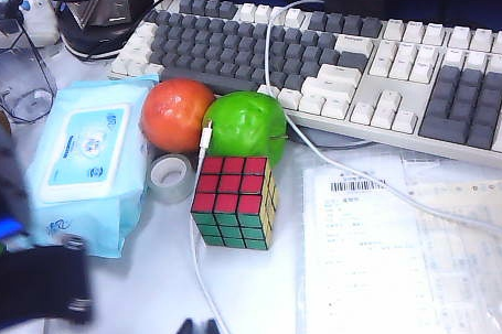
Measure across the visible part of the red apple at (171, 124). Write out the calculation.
Real size ≈ 7.7 cm
Edge pixels: (162, 151), (187, 78)
Size in the image = √((187 − 162)² + (151 − 78)²) = 77 px
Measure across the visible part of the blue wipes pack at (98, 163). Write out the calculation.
Real size ≈ 11.8 cm
Edge pixels: (33, 158), (147, 168)
Size in the image = √((147 − 33)² + (168 − 158)²) = 114 px
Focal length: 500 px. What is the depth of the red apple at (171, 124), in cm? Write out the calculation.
Depth = focal length × real size / size in the image = 500 × 7.7 / 77 = 50.0 cm
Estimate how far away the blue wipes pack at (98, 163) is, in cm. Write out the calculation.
Depth = focal length × real size / size in the image = 500 × 11.8 / 114 = 51.8 cm
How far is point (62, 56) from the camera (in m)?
0.689
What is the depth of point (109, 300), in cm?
43.5
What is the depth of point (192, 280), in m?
0.432
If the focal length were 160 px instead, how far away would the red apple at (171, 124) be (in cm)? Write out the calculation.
Depth = focal length × real size / size in the image = 160 × 7.7 / 77 = 16.0 cm
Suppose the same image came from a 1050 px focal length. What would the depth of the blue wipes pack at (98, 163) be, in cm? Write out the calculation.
Depth = focal length × real size / size in the image = 1050 × 11.8 / 114 = 108.7 cm
